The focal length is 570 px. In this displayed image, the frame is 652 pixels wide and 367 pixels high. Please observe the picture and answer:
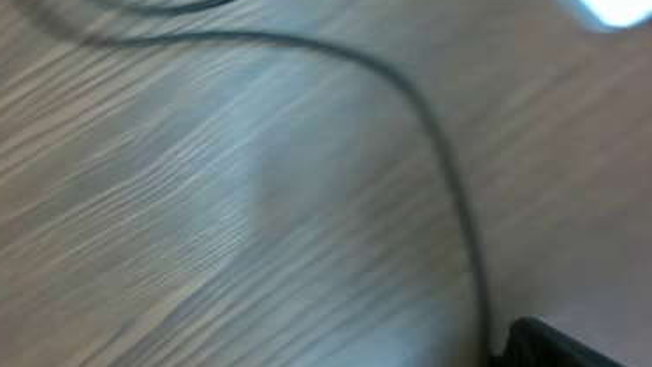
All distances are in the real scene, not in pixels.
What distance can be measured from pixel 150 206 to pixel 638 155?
0.272m

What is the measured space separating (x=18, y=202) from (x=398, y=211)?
0.750 ft

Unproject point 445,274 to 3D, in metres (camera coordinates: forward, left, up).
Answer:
(0.341, -0.065, -0.050)

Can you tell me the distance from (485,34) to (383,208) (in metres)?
0.111

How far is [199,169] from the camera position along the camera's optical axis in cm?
33.0

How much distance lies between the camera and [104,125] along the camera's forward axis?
326 mm

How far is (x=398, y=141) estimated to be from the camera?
33.2 cm

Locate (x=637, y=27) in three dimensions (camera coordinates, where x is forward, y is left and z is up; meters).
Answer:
(0.329, -0.164, 0.085)

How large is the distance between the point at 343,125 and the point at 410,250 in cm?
8.0

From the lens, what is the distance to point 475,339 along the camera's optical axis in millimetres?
345

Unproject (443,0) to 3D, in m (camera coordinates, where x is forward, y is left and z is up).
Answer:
(0.325, -0.064, 0.102)

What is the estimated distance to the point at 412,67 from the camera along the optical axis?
32.8cm

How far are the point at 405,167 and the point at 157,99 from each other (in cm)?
14.8

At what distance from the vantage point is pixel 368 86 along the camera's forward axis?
0.328m

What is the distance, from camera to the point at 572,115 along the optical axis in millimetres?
333

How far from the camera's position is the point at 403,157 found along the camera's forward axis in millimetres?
333

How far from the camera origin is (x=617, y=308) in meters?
0.345

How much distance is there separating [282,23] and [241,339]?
0.187 meters
